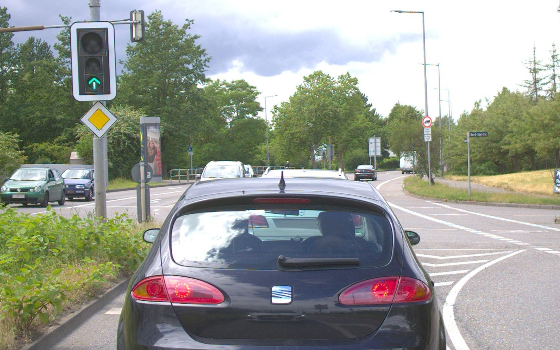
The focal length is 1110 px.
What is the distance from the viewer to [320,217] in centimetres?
561

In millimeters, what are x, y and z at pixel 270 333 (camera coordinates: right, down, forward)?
(-44, 742, 5228)

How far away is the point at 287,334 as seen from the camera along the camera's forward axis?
5221mm

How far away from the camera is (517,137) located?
254 ft

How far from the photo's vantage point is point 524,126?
7879 cm

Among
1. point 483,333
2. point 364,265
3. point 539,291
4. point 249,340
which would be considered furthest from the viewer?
point 539,291

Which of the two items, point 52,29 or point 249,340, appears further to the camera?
point 52,29

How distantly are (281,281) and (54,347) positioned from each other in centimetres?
412

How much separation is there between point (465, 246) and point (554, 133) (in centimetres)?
4821

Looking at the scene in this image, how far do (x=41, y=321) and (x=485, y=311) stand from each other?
5071mm

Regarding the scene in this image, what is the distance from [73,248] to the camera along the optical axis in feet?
45.2

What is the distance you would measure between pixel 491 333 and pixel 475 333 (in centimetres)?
14

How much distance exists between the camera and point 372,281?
211 inches

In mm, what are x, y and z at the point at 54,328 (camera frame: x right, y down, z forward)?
(-1920, 1298, 9491)

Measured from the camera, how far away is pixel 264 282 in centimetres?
549

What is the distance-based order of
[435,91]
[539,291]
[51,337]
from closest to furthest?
[51,337]
[539,291]
[435,91]

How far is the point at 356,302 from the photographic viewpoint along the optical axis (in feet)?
17.4

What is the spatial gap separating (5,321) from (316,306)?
4036 millimetres

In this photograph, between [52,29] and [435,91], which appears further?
[435,91]

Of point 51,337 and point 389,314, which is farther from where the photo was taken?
point 51,337

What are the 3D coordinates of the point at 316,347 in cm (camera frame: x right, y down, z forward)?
(17, 81, 522)

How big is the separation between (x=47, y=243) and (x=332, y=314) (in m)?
7.12

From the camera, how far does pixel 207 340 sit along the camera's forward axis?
5.27 m
